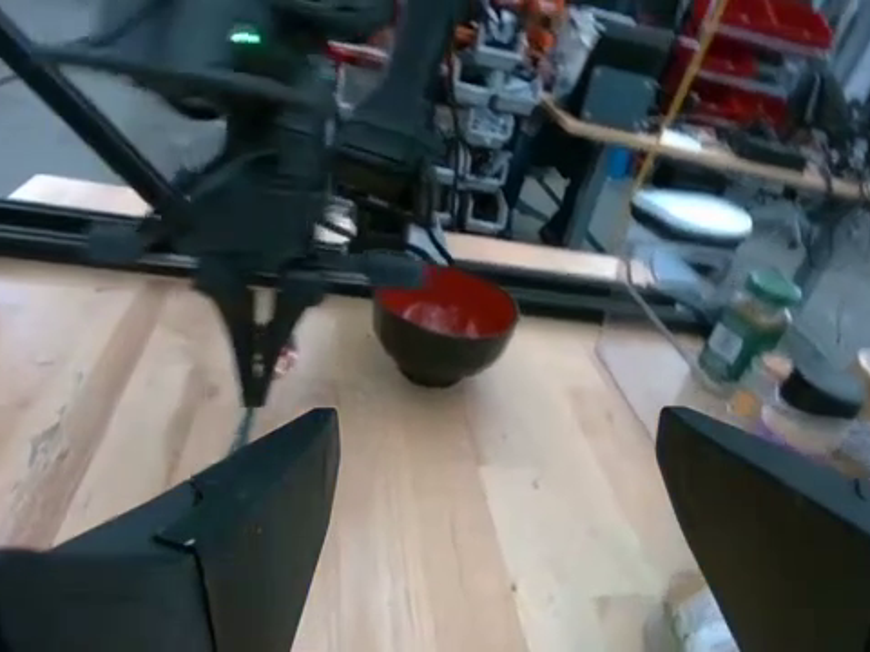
The forward distance from the fingertips along the approach axis to the red bowl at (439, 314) is 36.8 cm.
To line the gripper up with the red bowl, it needs to move 1.2 cm left.
